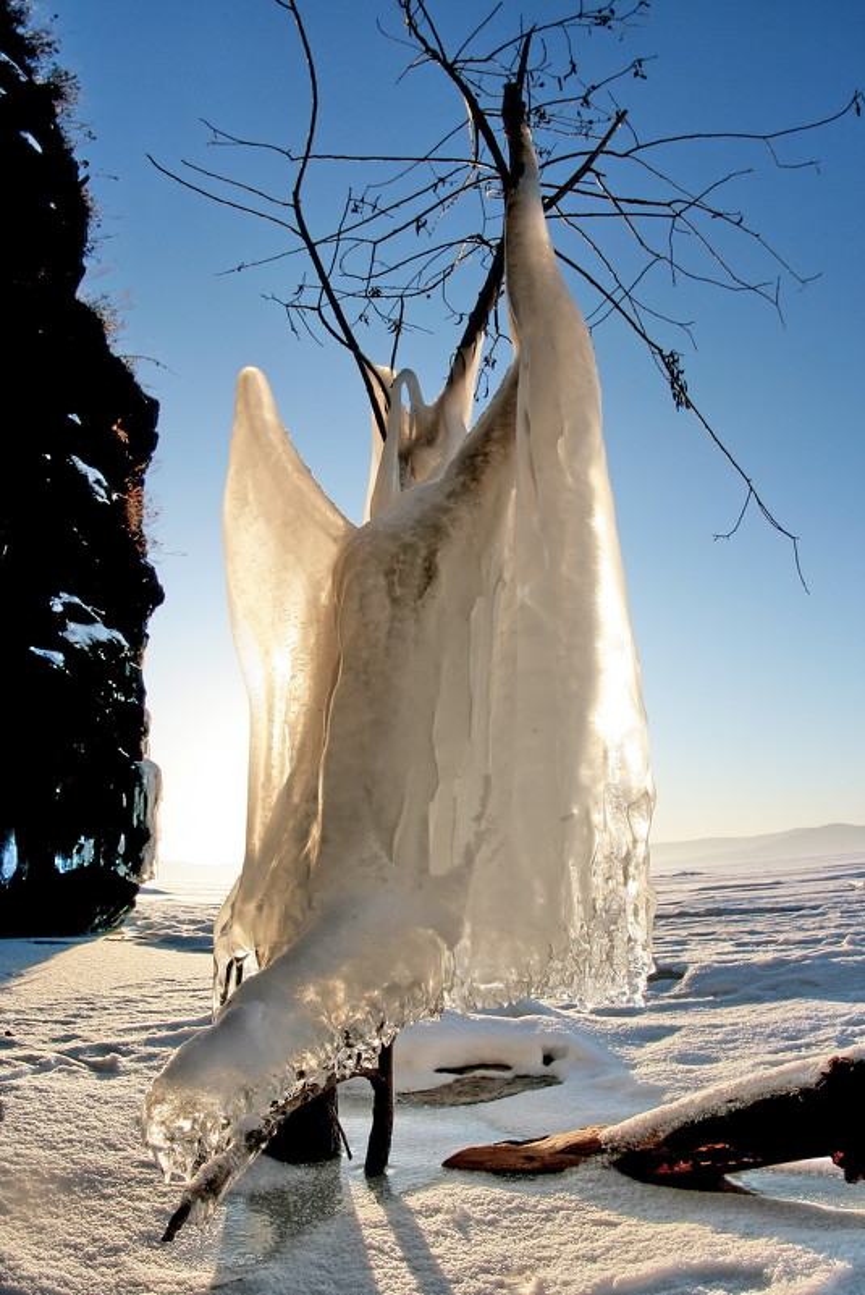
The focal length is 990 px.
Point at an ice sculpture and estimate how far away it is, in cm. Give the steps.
Position in the image: (422, 729)
Edge pixels: (212, 1190), (527, 139)
Span in the image = √((527 - 212)² + (1190 - 139)²) = 1097 px
Physical span ≈ 205.0 cm
Distance = focal length · physical span / span in the image = 990 · 205.0 / 1097 = 185.0 cm
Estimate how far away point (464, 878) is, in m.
1.774
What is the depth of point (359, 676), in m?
1.930
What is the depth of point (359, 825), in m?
1.837
